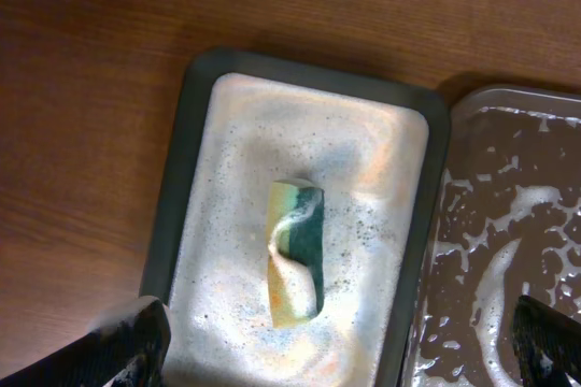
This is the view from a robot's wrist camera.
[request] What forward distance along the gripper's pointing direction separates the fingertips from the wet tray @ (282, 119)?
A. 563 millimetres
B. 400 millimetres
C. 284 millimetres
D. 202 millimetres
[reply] D
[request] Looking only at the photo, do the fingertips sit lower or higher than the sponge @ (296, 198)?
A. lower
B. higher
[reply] A
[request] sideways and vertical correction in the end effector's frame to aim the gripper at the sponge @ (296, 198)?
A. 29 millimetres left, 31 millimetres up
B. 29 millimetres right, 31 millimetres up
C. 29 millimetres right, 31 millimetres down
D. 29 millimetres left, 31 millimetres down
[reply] D
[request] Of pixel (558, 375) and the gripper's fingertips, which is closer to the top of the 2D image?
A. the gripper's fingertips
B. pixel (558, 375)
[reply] A
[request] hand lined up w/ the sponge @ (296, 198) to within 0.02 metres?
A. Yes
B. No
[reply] B
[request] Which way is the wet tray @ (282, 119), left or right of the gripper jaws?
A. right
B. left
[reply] B
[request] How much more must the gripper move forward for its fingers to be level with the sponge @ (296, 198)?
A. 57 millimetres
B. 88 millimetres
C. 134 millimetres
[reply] C
